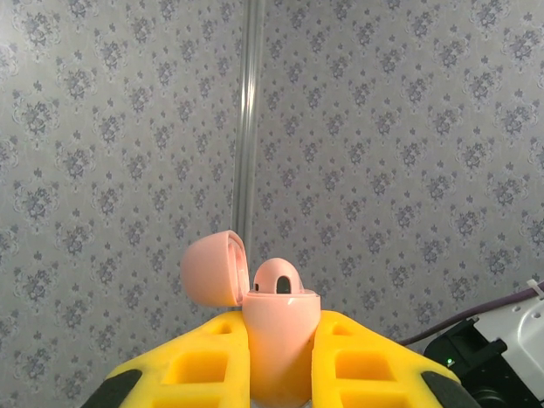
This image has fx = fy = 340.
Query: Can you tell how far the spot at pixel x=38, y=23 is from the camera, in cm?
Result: Roughly 51.6 cm.
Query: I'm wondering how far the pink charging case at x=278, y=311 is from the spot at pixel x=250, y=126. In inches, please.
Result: roughly 34.1 in
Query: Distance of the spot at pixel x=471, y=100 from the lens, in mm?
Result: It's roughly 649 mm from the lens.
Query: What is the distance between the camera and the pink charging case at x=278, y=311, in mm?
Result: Roughly 79 mm.
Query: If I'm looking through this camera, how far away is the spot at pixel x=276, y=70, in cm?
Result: Roughly 87.8 cm from the viewpoint.
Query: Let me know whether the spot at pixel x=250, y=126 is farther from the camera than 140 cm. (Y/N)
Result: N
